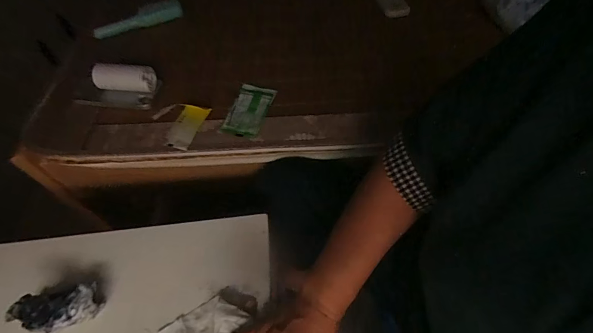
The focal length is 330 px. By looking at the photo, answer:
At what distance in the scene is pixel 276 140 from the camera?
1.808 ft

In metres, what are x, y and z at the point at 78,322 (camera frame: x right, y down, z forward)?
(-0.253, 0.180, 0.407)

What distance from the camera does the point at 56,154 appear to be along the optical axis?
0.563 m

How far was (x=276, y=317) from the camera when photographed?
379 millimetres

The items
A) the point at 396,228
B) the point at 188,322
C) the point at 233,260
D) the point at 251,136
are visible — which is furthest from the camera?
the point at 251,136

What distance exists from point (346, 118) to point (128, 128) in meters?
0.370

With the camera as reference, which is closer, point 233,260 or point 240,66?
point 233,260

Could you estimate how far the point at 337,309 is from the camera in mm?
363

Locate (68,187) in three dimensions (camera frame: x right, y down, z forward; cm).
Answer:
(-44.1, 4.0, 67.4)

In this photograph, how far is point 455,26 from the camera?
49.7 centimetres

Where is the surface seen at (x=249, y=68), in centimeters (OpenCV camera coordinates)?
(-9.1, -19.4, 65.7)

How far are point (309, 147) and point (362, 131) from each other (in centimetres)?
9.2

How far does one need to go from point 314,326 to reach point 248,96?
0.399 m

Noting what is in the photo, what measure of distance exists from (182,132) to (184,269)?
23.2 centimetres

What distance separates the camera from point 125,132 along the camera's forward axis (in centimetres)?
57.7

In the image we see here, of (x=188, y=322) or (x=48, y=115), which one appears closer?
(x=188, y=322)

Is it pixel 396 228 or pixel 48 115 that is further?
pixel 48 115

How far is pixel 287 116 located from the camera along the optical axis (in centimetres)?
57.1

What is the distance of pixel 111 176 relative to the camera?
2.081ft

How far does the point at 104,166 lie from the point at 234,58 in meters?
0.305

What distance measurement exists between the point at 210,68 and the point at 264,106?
181mm

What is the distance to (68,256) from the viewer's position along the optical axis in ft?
1.521

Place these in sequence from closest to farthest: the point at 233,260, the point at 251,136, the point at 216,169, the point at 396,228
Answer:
the point at 396,228 → the point at 233,260 → the point at 251,136 → the point at 216,169
